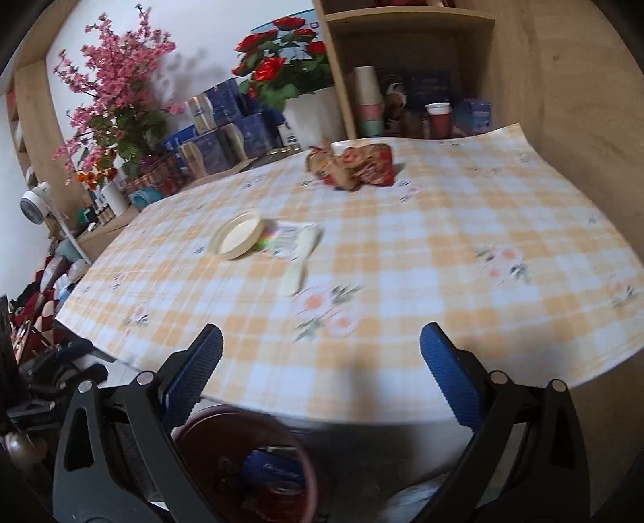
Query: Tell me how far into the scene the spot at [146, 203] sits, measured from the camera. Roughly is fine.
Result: about 32 inches
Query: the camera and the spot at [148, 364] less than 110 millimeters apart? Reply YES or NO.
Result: NO
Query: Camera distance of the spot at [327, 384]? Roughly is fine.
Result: about 7 inches
